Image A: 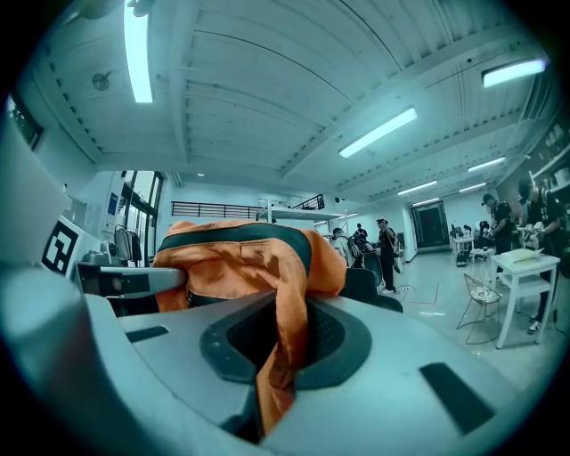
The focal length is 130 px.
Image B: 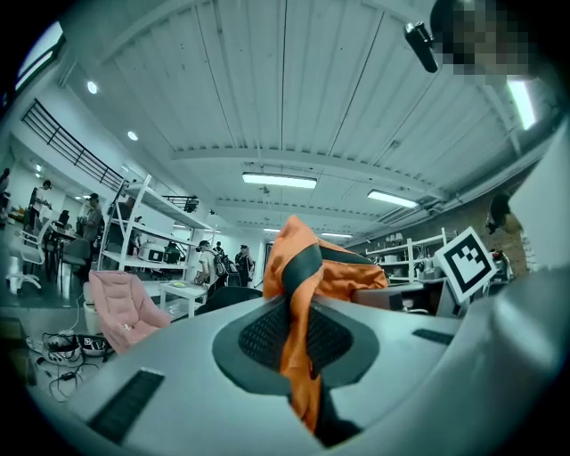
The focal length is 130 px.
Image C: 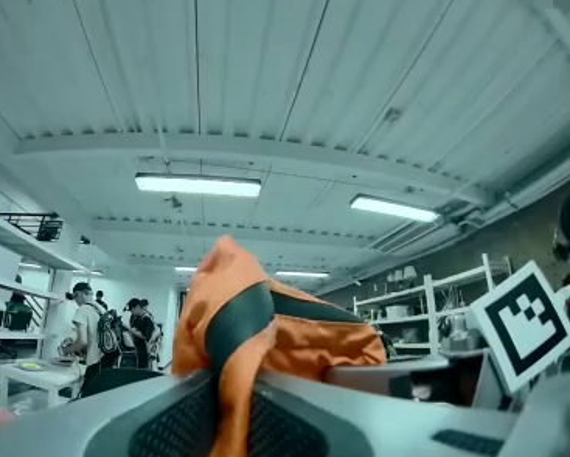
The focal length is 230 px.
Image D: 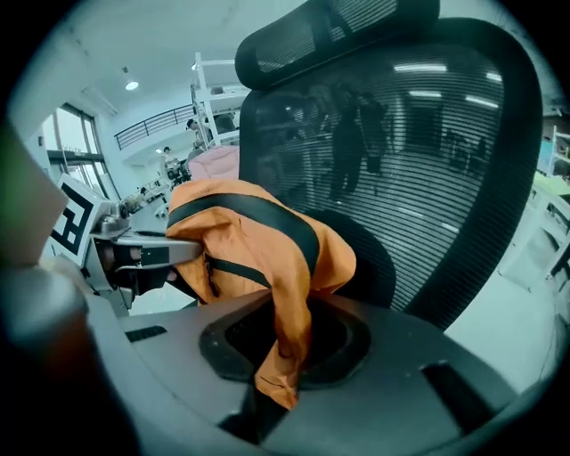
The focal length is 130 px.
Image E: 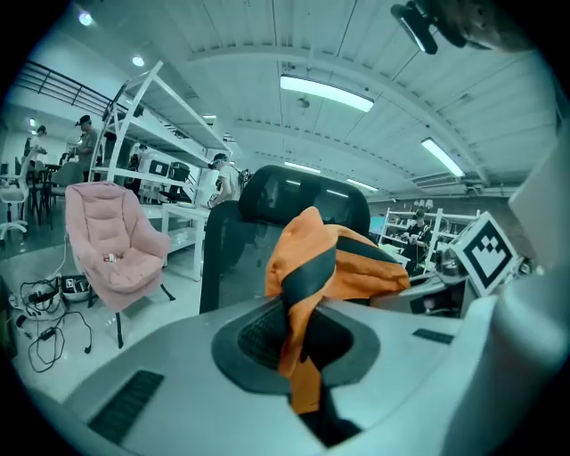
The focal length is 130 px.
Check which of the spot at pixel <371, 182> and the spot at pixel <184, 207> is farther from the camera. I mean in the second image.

Probably the spot at pixel <184, 207>.

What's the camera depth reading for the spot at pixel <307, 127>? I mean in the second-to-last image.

About 0.18 meters.

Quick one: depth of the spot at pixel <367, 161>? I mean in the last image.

It's 2.76 meters away.

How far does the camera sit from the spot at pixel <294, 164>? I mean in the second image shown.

That's 1.84 meters.

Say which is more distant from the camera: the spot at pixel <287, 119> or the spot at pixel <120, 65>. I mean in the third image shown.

Probably the spot at pixel <287, 119>.

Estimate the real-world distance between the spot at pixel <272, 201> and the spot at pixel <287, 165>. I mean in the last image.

Roughly 4.02 meters.

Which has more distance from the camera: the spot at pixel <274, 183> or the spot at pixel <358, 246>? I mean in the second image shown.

The spot at pixel <358, 246> is deeper.

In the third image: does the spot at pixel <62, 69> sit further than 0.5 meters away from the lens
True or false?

true

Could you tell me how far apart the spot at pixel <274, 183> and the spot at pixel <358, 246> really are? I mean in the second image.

Approximately 3.89 meters.

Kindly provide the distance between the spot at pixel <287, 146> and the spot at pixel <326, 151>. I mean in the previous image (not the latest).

approx 0.08 meters

